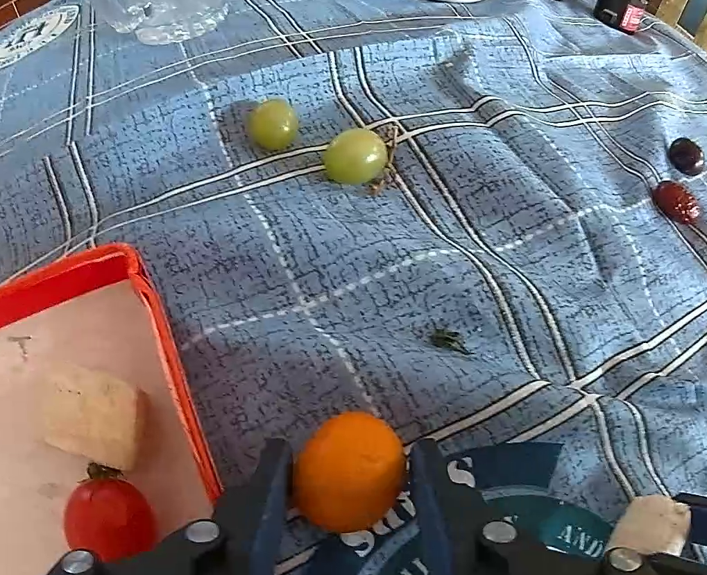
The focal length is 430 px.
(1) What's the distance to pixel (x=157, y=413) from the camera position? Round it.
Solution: 13 centimeters
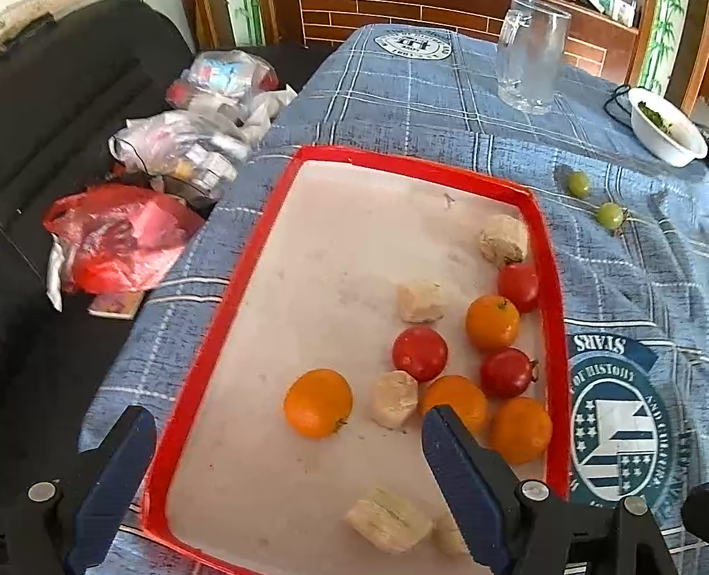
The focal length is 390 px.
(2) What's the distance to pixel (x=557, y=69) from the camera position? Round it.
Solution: 41 centimeters
